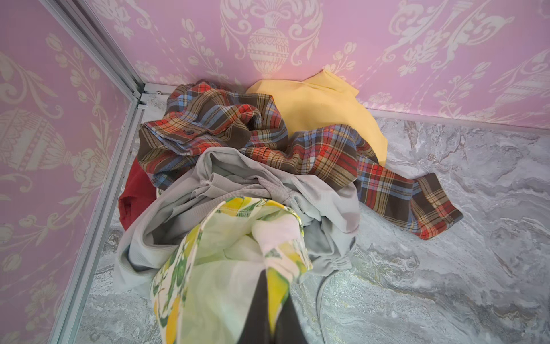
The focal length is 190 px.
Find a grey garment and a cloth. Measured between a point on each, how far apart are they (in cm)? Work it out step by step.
Grey garment: at (149, 247), depth ≈ 17.3 cm
Cloth: at (316, 103), depth ≈ 40.2 cm
Difference across the image ≈ 27.9 cm
Depth difference = 40.2 - 17.3 = 22.9 cm
Total distance = sqrt(difference across the image^2 + depth difference^2) = sqrt(27.9^2 + 22.9^2) = 36.1 cm
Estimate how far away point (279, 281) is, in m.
0.081
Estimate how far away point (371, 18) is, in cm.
30.8
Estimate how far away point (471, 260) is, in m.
0.392
